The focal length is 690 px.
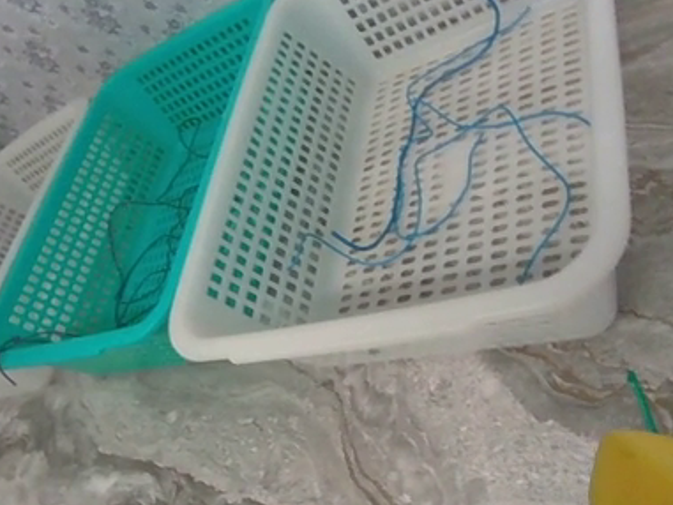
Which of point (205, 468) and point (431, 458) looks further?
point (205, 468)

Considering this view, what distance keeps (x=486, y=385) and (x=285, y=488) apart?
0.466ft

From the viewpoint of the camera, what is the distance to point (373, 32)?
57.3 cm

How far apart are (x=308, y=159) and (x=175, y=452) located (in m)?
0.240

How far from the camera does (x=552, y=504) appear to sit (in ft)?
1.113

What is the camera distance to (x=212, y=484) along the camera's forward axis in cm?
47.2

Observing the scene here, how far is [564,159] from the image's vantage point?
0.430 metres

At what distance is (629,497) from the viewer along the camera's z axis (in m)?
0.091

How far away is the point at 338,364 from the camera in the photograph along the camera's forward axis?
18.05 inches

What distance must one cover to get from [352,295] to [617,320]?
17.3 centimetres

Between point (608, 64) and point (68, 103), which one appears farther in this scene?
point (68, 103)

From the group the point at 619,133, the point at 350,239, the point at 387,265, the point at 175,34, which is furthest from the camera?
the point at 175,34

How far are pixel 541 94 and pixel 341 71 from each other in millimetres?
180

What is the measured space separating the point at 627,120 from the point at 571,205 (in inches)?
2.67

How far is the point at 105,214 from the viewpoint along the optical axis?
2.246 ft

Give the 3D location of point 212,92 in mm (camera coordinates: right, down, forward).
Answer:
(-129, -166, 701)

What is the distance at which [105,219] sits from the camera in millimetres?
683

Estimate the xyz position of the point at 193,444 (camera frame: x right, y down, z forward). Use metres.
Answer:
(-0.105, 0.139, 0.503)

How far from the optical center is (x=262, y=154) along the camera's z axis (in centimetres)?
49.5

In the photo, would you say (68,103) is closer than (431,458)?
No

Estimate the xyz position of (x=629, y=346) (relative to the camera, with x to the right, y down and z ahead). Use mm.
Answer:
(143, 46, 356)

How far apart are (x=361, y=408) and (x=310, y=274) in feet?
0.339

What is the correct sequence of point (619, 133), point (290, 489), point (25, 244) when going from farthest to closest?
point (25, 244) > point (290, 489) > point (619, 133)
